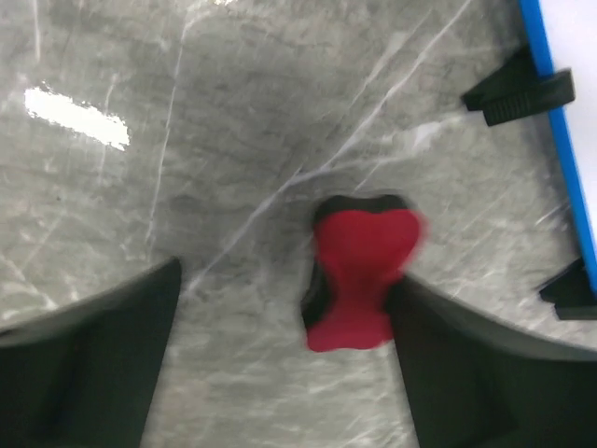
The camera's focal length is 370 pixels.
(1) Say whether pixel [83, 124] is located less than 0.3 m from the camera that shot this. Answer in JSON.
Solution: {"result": true}
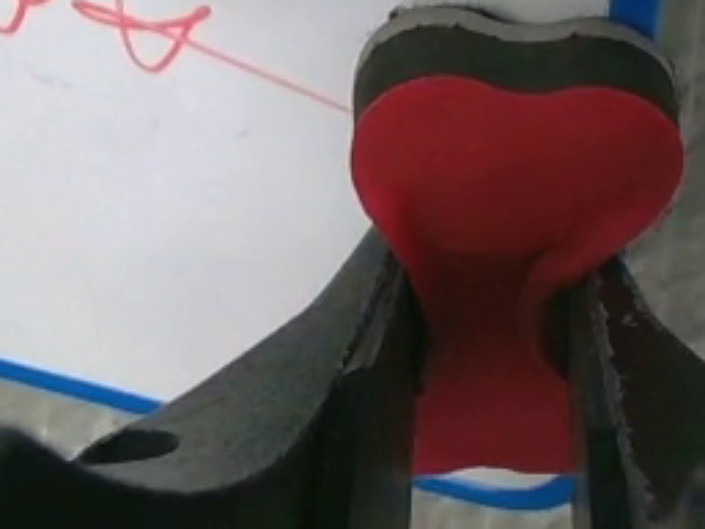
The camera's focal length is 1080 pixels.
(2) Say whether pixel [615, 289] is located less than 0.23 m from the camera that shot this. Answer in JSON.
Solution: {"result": true}
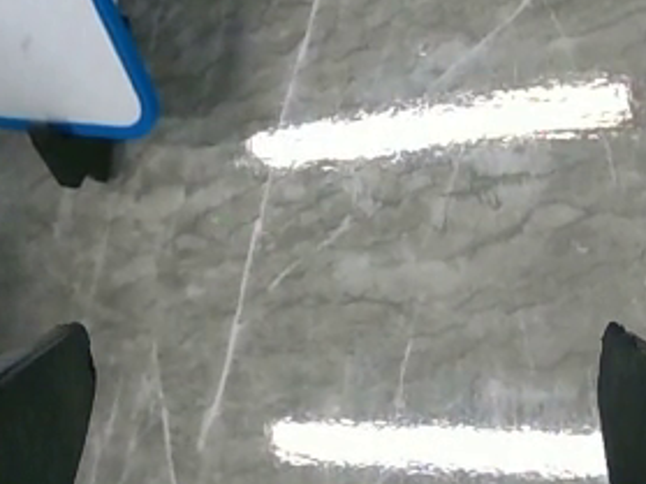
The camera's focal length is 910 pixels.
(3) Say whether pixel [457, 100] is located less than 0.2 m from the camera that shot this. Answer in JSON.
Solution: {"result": false}
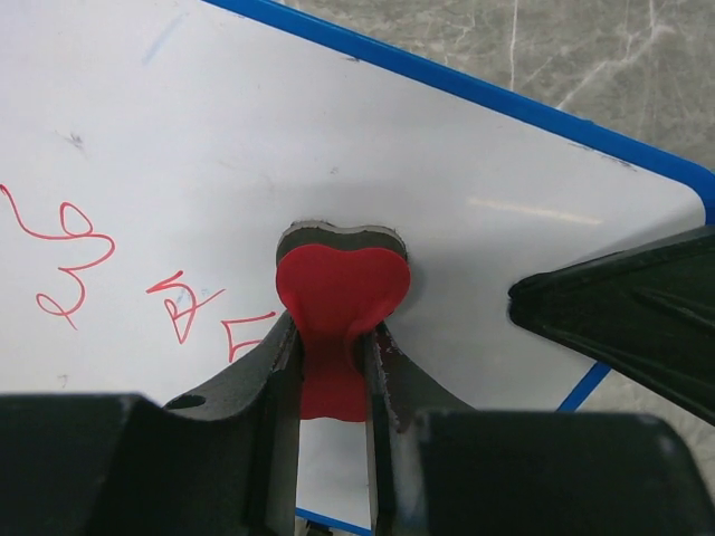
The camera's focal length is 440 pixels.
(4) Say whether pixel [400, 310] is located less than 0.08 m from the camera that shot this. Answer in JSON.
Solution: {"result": false}
